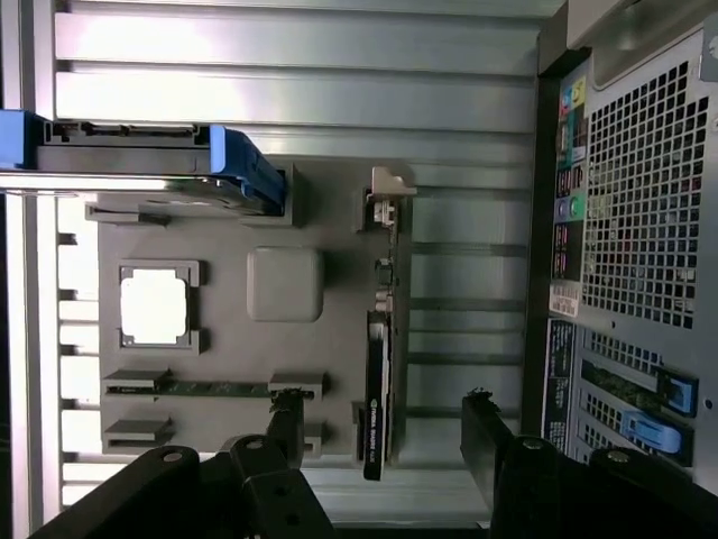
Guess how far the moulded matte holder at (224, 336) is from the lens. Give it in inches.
12.3 inches

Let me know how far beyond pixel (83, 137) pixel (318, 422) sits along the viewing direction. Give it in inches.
6.3 inches

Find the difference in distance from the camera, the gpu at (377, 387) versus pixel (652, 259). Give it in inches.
1.4 inches

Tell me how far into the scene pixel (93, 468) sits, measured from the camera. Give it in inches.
12.8 inches

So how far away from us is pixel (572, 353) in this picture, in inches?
12.1 inches

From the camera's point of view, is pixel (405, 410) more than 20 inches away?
no

